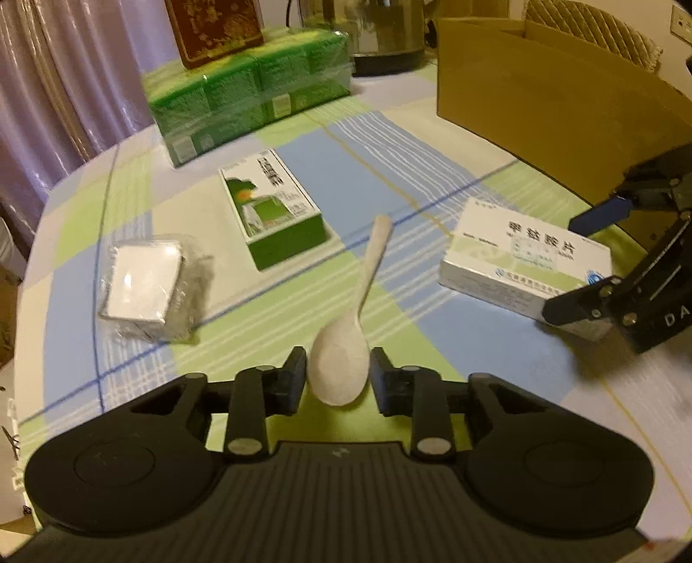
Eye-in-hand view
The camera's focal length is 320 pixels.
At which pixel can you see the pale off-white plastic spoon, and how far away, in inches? [346, 359], 6.4in
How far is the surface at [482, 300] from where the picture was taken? ~7.7in.
